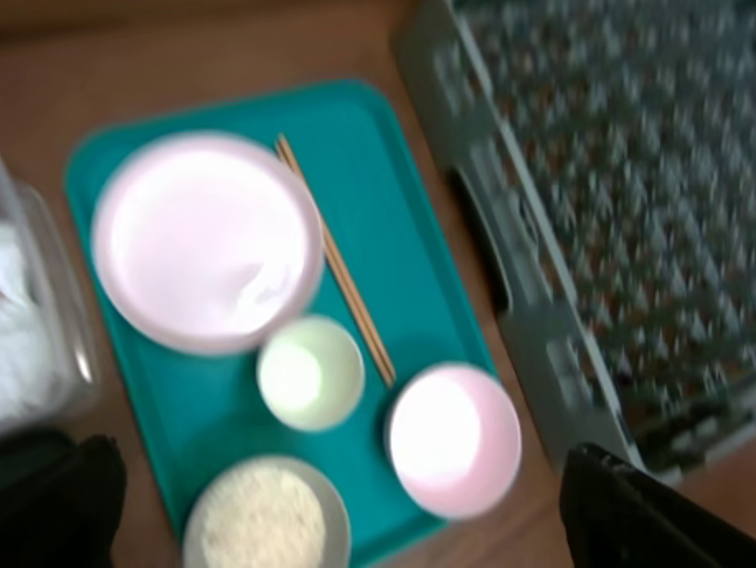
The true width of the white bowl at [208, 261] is 0.19m.
